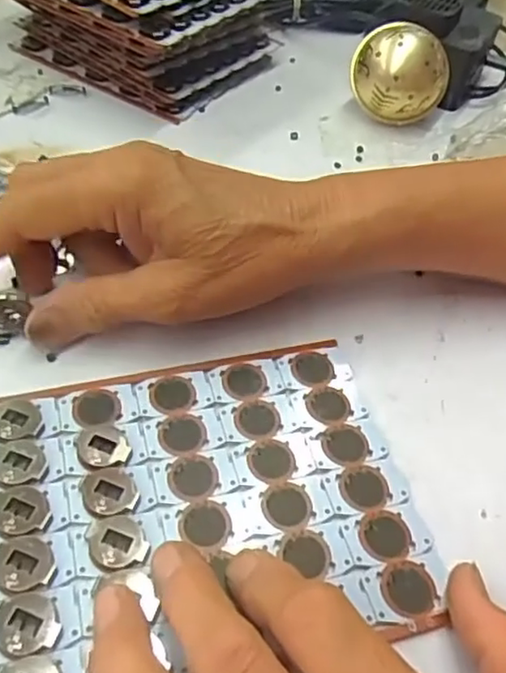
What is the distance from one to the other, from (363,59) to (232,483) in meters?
0.279

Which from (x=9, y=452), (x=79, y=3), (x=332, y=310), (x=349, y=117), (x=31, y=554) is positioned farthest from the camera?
(x=349, y=117)

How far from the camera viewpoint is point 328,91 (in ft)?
1.407

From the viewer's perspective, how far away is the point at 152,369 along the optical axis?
0.260 metres

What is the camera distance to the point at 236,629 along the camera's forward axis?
16.7 centimetres

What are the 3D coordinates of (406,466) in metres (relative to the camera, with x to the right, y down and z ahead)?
(0.058, 0.049, 0.245)

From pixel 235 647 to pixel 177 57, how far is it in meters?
0.331

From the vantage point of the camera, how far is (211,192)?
9.43 inches

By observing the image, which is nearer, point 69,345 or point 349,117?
point 69,345

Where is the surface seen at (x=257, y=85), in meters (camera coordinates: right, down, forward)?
(0.003, -0.175, 0.425)

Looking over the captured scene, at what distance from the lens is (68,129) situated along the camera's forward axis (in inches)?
14.44

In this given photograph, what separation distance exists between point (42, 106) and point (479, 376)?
29.7 cm

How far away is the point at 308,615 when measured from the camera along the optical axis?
166 millimetres

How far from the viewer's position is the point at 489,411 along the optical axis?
270 millimetres

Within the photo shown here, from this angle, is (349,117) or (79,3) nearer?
(79,3)

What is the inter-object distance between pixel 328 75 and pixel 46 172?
27.0cm

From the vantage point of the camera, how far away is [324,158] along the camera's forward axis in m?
0.379

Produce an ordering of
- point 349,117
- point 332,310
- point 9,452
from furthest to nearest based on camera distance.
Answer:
point 349,117 → point 332,310 → point 9,452

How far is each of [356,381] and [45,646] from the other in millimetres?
150

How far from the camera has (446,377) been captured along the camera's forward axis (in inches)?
11.02

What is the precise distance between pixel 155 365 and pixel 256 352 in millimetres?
44

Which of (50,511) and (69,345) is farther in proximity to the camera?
(69,345)

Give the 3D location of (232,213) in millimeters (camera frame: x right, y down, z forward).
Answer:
(-8, -48, 237)
